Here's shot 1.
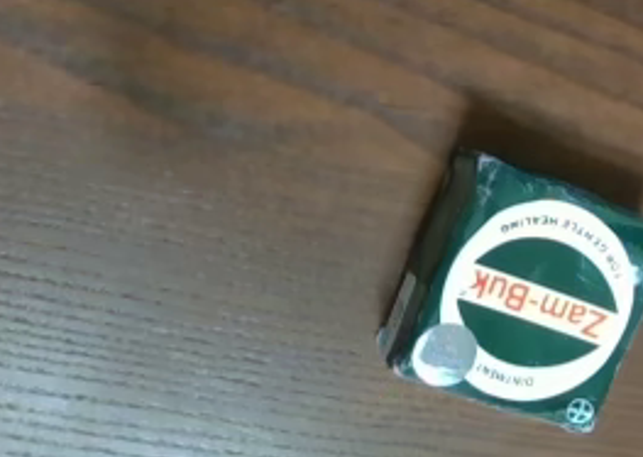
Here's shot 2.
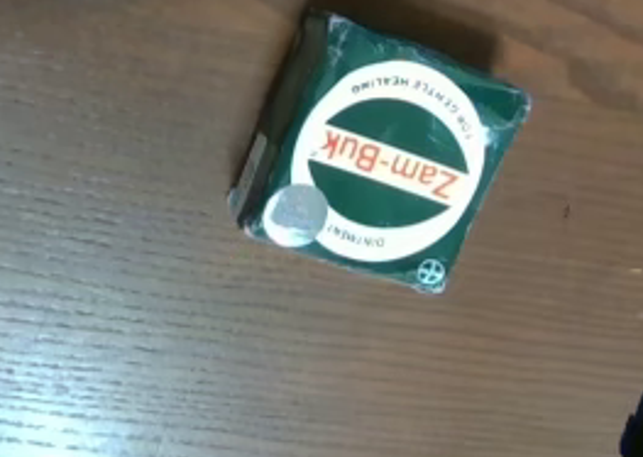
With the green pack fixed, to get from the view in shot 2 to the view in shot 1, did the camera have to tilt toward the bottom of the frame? No.
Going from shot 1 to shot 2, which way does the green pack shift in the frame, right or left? Left.
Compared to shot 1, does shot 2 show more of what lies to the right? Yes.
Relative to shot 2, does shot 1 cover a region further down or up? Up.
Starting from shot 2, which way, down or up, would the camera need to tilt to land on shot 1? Up.
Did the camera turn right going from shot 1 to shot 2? Yes.
